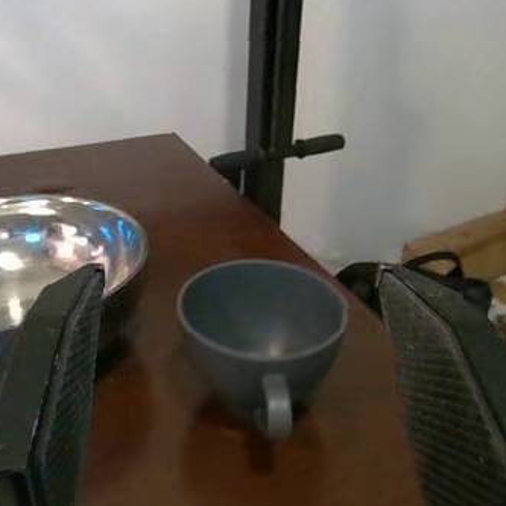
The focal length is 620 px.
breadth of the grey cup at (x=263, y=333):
4 in
